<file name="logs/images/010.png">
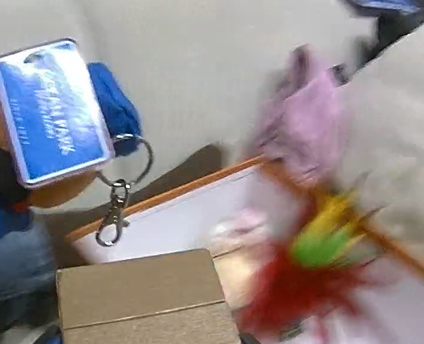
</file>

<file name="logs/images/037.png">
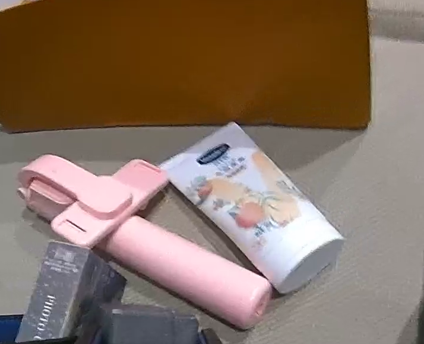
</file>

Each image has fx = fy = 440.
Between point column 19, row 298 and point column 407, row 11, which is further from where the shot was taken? Point column 407, row 11.
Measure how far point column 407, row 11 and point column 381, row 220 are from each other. 21.8 cm.
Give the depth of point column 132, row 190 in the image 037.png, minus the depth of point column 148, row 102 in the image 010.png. -29.7 cm.
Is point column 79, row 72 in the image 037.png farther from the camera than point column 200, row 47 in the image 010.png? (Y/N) N.
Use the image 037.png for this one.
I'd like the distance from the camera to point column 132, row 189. 25.1 cm.
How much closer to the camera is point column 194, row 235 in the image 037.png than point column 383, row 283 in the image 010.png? 10.8 cm.
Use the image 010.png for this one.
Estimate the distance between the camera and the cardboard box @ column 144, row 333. 12.4 cm.
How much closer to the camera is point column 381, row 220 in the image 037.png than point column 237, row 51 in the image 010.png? 40.8 cm.
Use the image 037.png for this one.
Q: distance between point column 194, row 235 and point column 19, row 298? 12.2 cm.
